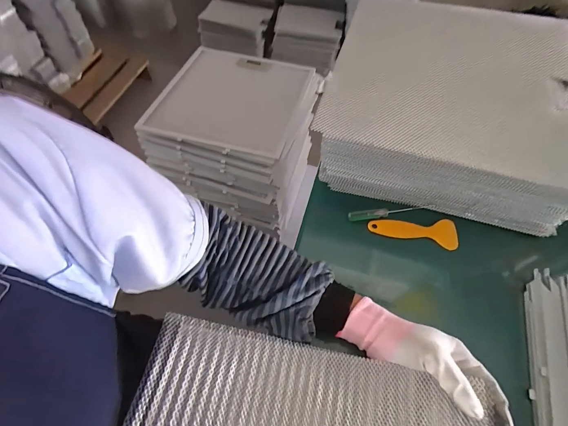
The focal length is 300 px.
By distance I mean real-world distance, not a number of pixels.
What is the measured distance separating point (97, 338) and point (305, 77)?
2.452ft

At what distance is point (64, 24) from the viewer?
1.428 meters

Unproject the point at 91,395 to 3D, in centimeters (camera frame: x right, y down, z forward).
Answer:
(-15.8, 15.0, 25.0)

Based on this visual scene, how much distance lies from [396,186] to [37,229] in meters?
0.408

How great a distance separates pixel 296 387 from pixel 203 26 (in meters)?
1.626

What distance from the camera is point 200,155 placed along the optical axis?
2.185 ft

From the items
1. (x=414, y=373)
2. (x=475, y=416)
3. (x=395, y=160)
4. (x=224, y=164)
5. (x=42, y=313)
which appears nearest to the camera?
(x=42, y=313)

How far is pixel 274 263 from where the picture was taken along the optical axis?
1.162 ft

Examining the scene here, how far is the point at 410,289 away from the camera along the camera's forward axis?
0.640 meters

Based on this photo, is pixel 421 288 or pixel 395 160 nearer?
pixel 395 160

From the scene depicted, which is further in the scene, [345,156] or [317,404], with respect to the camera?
[345,156]

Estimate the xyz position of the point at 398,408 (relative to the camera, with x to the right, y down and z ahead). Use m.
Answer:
(0.112, 0.192, 0.299)

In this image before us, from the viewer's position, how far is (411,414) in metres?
0.295

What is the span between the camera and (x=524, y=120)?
0.415 m

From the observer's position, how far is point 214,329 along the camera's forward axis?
0.318m

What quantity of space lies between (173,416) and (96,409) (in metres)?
0.063

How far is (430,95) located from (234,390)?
486 millimetres

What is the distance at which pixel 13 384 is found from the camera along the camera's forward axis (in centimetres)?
18.5

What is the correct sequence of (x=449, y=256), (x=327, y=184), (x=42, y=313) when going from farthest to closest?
(x=449, y=256) → (x=327, y=184) → (x=42, y=313)

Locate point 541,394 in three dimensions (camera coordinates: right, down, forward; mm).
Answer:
(281, 198, 333)

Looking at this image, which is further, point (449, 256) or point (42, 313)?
point (449, 256)

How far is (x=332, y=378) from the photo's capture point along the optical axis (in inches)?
12.32

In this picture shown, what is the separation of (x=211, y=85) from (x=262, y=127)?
20.0 centimetres
